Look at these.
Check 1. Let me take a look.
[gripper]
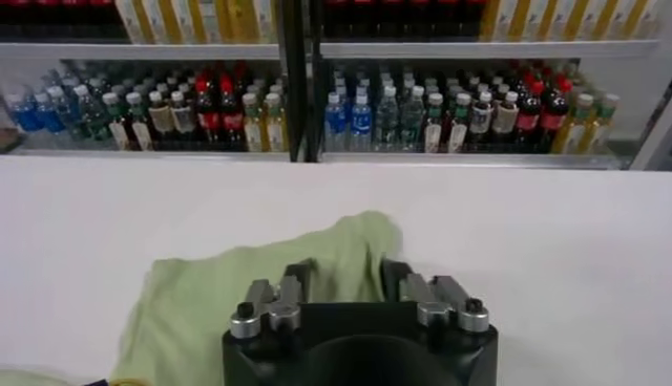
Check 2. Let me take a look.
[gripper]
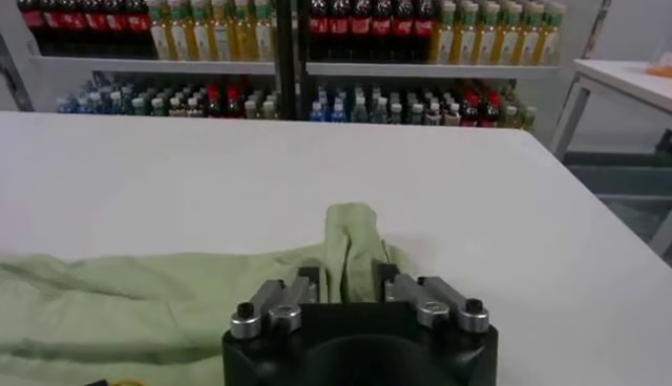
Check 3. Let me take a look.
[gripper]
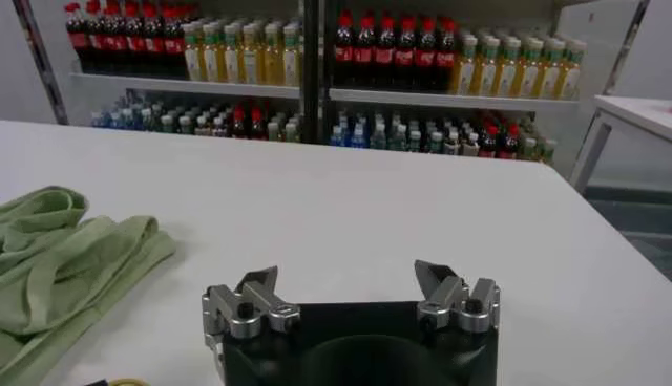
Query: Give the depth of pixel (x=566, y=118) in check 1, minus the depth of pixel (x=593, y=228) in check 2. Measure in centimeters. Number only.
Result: 64.9
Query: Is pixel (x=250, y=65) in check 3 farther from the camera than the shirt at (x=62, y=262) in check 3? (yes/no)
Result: yes
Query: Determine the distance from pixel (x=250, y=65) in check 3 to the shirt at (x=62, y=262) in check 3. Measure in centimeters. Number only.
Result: 109.3
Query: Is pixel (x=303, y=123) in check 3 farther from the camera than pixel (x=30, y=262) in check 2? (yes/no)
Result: yes
